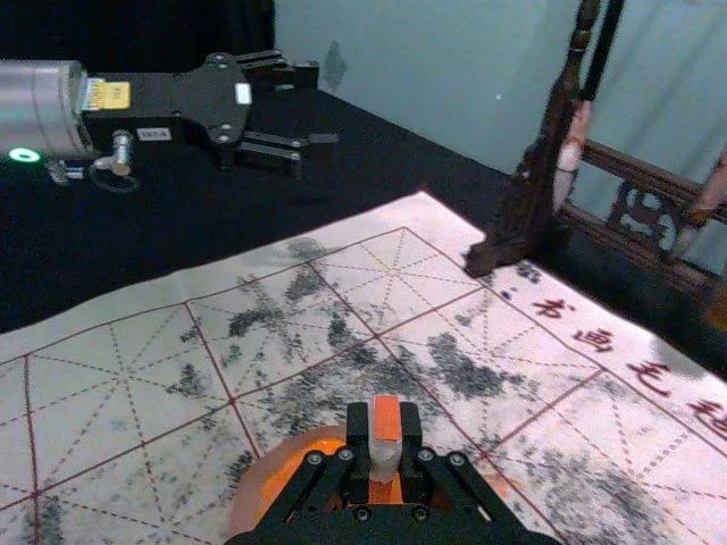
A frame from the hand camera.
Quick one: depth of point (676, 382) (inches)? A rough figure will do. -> 10 inches
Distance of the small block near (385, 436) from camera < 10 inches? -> yes
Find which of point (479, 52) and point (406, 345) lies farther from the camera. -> point (479, 52)
